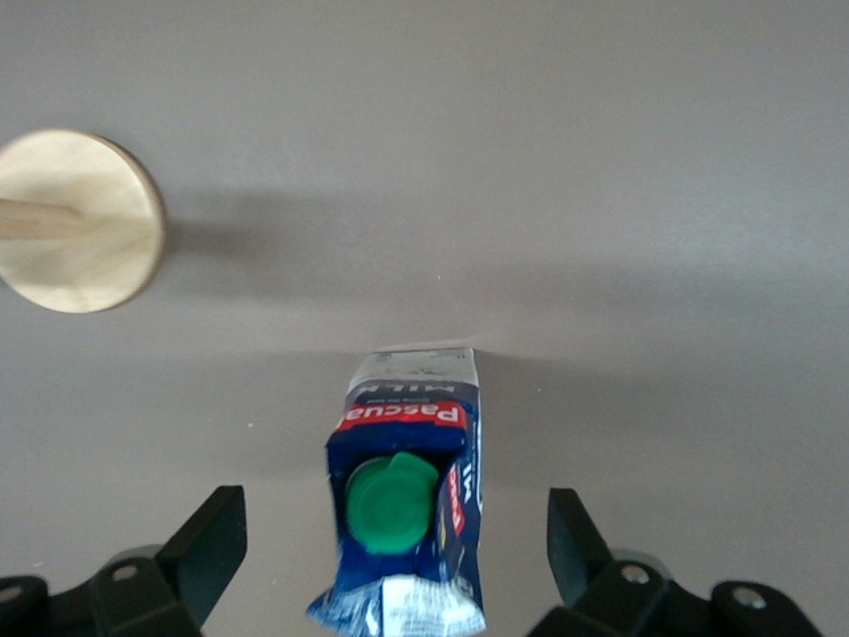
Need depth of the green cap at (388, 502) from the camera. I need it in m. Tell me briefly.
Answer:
The range from the camera to the green cap at (388, 502) is 0.176 m.
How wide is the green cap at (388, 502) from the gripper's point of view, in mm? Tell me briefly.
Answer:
Measured across, the green cap at (388, 502) comes to 30 mm.
